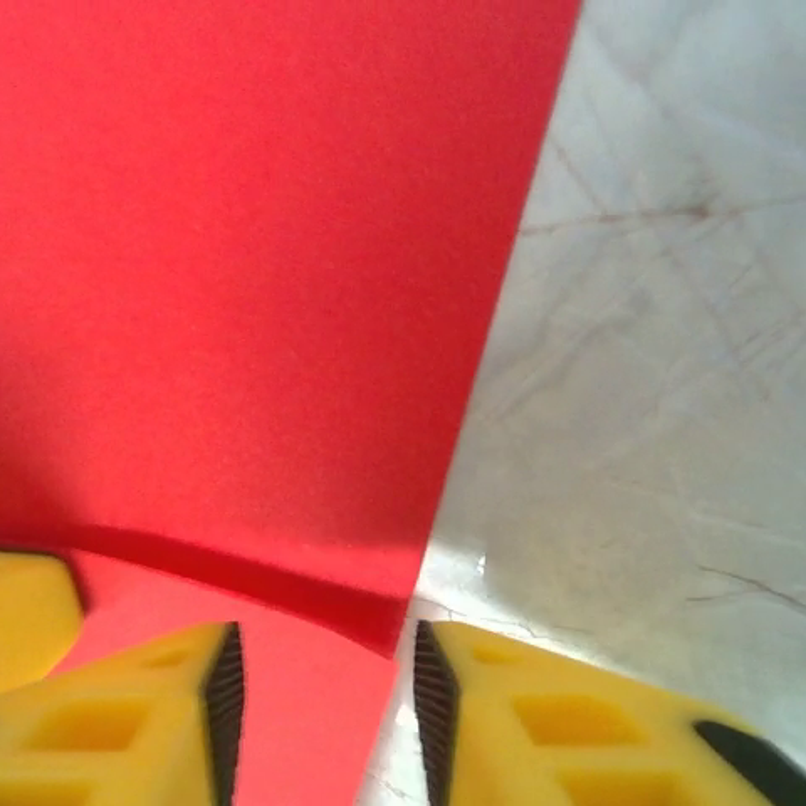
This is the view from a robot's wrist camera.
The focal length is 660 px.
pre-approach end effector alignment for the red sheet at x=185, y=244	2.3 centimetres left / 4.9 centimetres up
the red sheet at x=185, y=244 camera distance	10.4 centimetres
